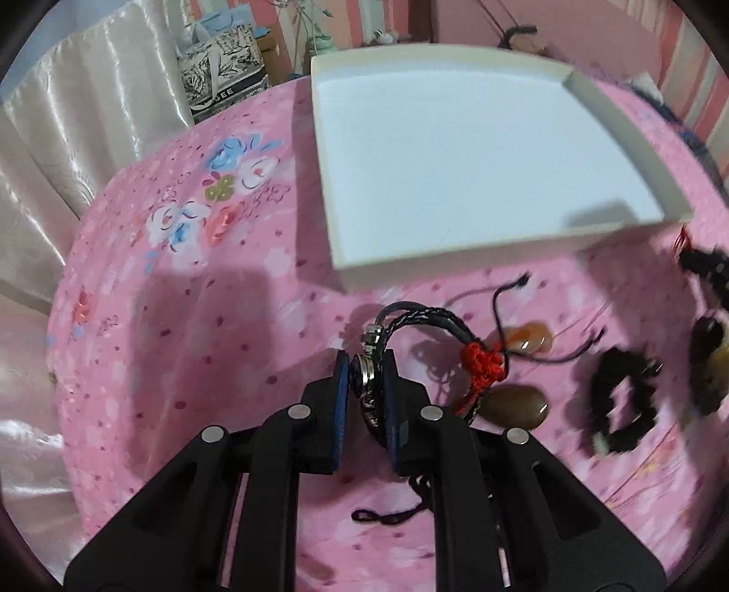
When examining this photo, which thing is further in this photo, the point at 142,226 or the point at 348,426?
the point at 142,226

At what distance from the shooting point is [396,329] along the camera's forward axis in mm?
128

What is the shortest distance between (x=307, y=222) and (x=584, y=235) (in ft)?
0.522

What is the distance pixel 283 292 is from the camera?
14.6 cm

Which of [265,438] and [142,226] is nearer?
[265,438]

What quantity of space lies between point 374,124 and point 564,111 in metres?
0.218

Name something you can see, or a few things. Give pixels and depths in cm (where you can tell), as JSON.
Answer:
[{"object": "red knot", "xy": [483, 367], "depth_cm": 10.5}, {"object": "black braided bracelet", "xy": [424, 319]}]

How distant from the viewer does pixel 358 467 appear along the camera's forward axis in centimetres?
11.2

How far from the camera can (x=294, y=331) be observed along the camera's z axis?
13.8cm

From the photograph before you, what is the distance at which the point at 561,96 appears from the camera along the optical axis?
8.35 inches

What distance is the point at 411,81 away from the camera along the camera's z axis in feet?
0.719

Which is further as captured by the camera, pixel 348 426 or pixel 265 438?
pixel 348 426

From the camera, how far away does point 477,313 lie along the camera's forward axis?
13.7 cm

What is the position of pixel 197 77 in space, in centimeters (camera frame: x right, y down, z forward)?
(-37.4, -48.1, 40.9)

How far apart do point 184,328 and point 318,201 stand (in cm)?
11.1

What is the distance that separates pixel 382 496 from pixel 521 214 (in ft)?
0.588

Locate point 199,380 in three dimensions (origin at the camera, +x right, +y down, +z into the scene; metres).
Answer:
(-0.088, 0.048, 0.127)

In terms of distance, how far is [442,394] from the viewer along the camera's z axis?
12.4 centimetres
